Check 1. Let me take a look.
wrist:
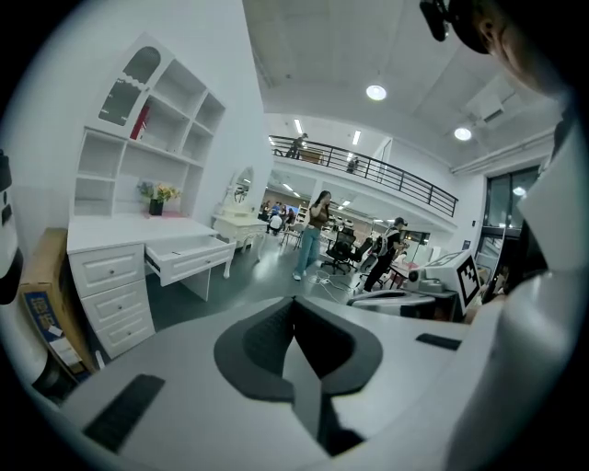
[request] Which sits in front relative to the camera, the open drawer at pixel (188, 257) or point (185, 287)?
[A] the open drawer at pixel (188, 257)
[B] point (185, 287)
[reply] [A] the open drawer at pixel (188, 257)
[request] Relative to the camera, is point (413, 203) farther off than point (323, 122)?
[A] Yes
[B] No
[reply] [B] No
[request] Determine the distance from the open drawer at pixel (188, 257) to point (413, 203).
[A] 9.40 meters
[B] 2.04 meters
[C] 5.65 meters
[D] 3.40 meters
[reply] [C] 5.65 meters
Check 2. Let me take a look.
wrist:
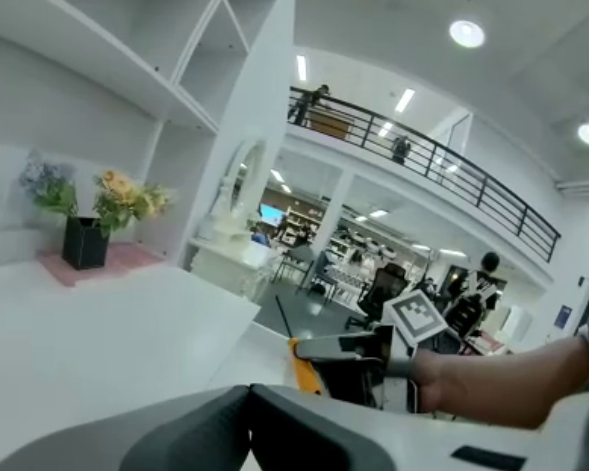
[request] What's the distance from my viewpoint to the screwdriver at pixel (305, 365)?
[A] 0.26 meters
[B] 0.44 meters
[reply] [A] 0.26 meters
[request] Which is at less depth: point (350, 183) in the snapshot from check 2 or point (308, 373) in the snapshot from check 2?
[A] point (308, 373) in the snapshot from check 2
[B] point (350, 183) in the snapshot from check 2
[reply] [A] point (308, 373) in the snapshot from check 2
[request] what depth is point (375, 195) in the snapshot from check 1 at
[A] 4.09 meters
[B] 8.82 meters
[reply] [A] 4.09 meters
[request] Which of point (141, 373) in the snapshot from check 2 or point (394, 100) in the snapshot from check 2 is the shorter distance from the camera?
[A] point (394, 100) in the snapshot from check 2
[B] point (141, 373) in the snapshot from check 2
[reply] [B] point (141, 373) in the snapshot from check 2
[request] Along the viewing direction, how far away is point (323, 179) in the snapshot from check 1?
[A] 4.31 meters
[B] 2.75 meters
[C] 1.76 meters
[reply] [A] 4.31 meters
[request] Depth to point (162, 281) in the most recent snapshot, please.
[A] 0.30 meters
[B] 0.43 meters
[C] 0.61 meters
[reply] [C] 0.61 meters
